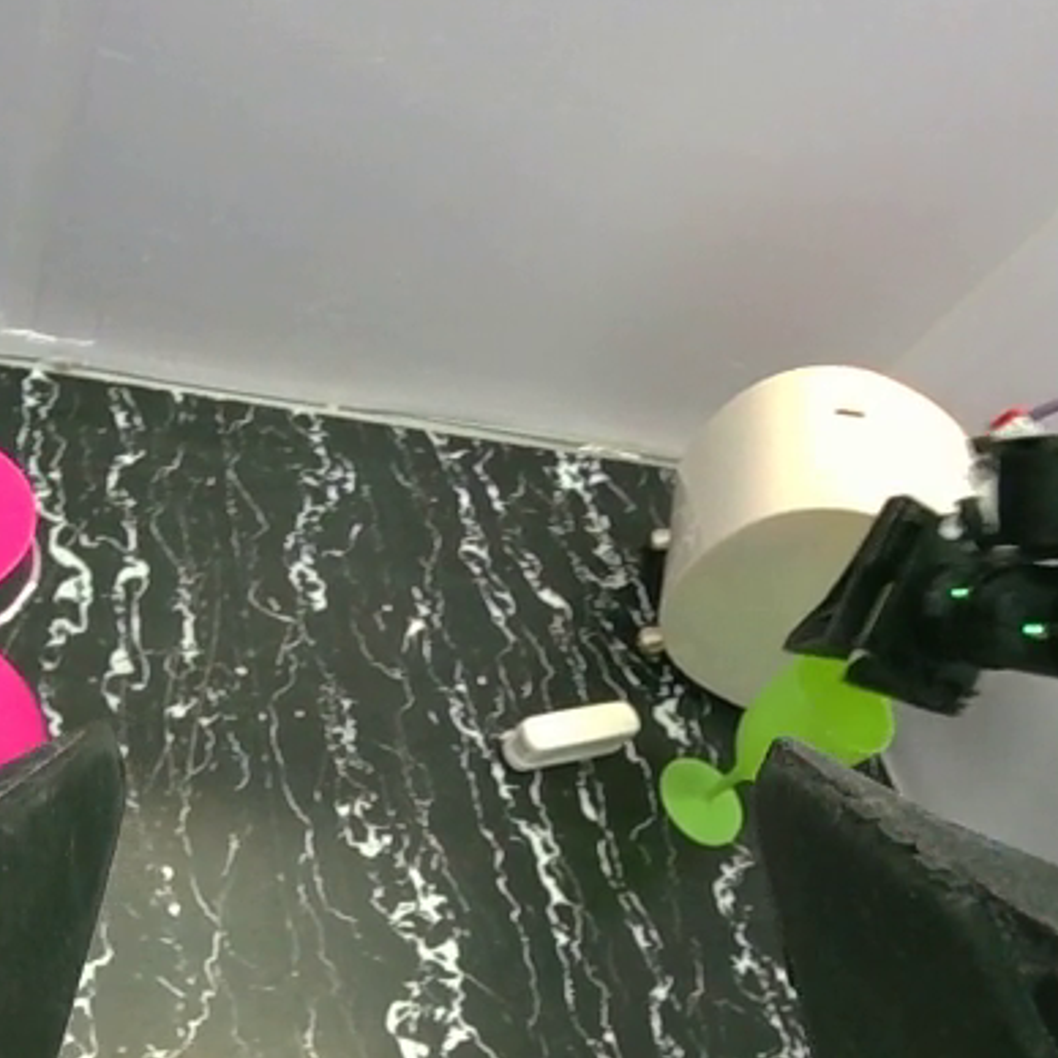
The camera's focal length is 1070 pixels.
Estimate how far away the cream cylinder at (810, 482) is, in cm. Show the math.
Physical span ≈ 26.1 cm
Endpoints: (661, 628), (908, 388)
Span in the image = sqrt((908 - 661)^2 + (628 - 388)^2) = 344 px
Distance from the camera = focal length * physical span / span in the image = 1070 * 26.1 / 344 = 81.2 cm
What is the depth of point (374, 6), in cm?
66.4
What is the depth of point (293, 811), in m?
0.682
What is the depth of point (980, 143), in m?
0.857
